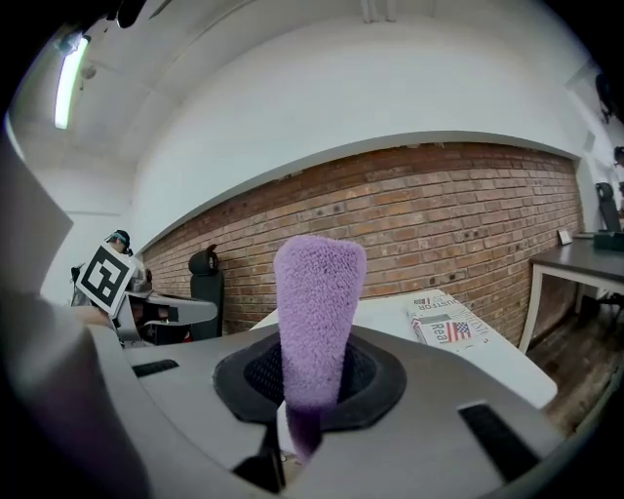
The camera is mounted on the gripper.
Which is nearer to the camera, would you say: the spot at [288, 141] or the spot at [435, 326]?
[a] the spot at [435, 326]
[b] the spot at [288, 141]
Answer:
a
Depth reading at the spot at [370, 318]?
[a] 297 mm
[b] 180 mm
[c] 489 mm
Answer:
c
Identify whichever of the spot at [236, 155] and the spot at [250, 192] lies farther from the camera.
[a] the spot at [236, 155]
[b] the spot at [250, 192]
Answer:
b
Estimate how far from the lens the spot at [392, 242] is.
[a] 175 mm
[b] 330 mm
[c] 622 mm
[d] 1172 mm
Answer:
c
depth from camera for the spot at [345, 238]
[a] 683 mm
[b] 366 mm
Answer:
a
how far is it the spot at [370, 318] to the spot at [345, 238]
[a] 171 mm
[b] 250 mm
[c] 365 mm
[d] 117 mm
Answer:
c
